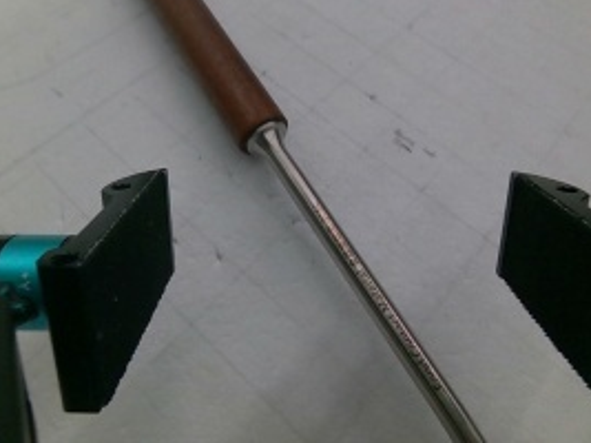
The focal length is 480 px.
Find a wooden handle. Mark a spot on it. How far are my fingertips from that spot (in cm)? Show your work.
Where the fingertips would meet: pixel (331, 209), depth ~ 11.4 cm
Wooden handle: pixel (240, 96), depth ~ 14.8 cm
Forward = object depth - fingertip depth = 14.8 - 11.4 = 3.4 cm
Right of the fingertips ~ -2.5 cm
Down from the fingertips ~ -3.2 cm
Distance = sqrt(forward**2 + right**2 + down**2) = sqrt(3.4**2 + (-2.5)**2 + (-3.2)**2) = 5.3 cm
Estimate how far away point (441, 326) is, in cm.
13.5
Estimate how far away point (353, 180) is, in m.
0.157
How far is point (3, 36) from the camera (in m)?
0.179
